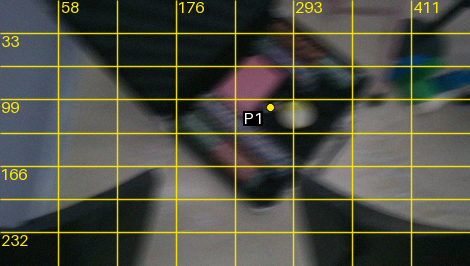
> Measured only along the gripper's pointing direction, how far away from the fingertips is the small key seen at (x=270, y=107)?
9.1 in.
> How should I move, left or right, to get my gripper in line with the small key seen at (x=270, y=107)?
Right.
